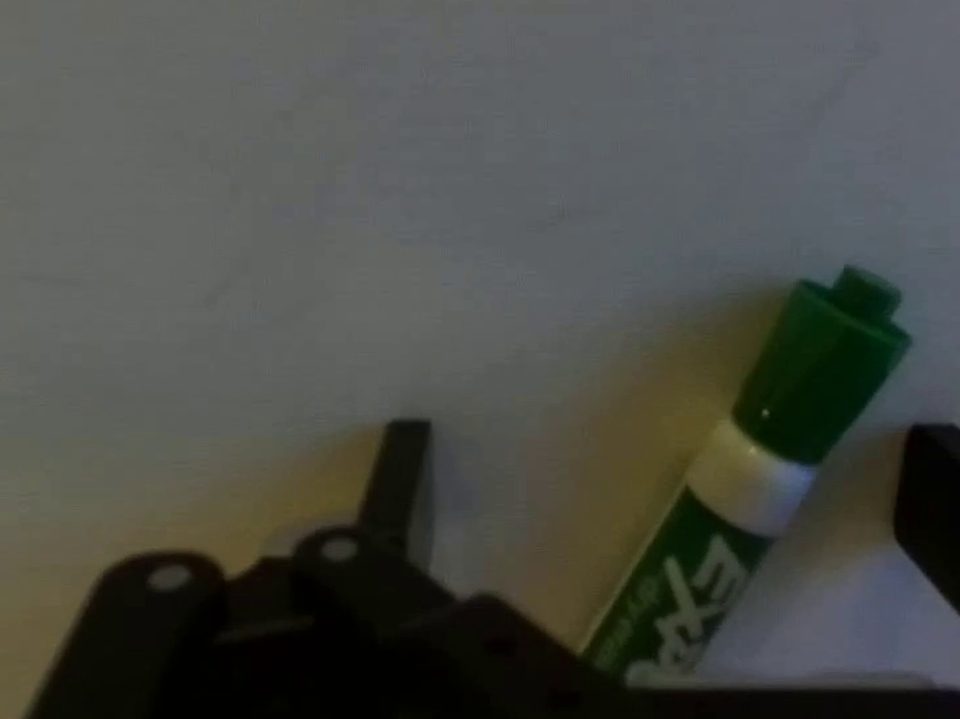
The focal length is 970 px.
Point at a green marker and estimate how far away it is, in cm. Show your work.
Pixel: (833, 352)
Edges: (701, 450), (796, 506)
Apparent size = √((796 − 701)² + (506 − 450)²) = 110 px
True size ≈ 1.7 cm
Distance from the camera = focal length × true size / apparent size = 970 × 1.7 / 110 = 15.0 cm
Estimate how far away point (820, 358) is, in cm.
14.2
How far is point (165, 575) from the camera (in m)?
0.11
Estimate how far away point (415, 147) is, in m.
0.14
